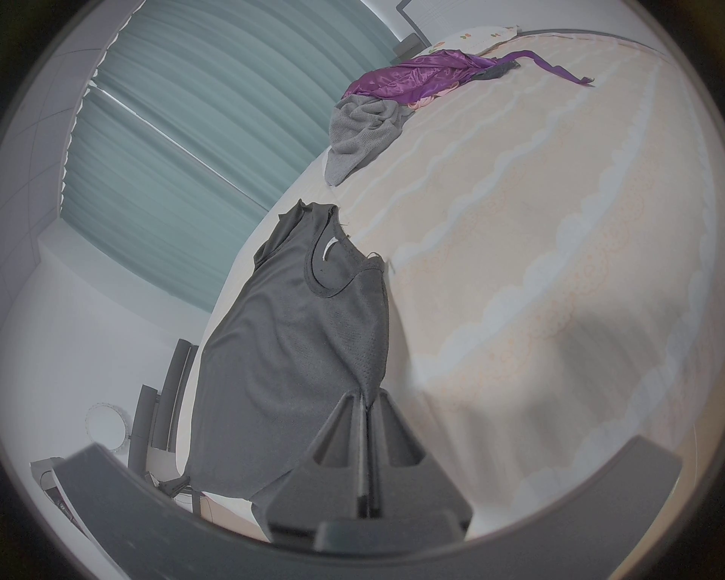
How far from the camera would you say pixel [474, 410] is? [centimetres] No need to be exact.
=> Approx. 7 cm.
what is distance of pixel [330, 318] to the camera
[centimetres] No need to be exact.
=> Approx. 16 cm.
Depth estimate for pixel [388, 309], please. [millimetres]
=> Approx. 134 mm.
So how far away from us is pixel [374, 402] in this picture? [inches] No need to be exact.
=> Approx. 3 in.
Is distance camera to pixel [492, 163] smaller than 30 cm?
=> Yes.
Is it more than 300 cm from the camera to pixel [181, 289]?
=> No.
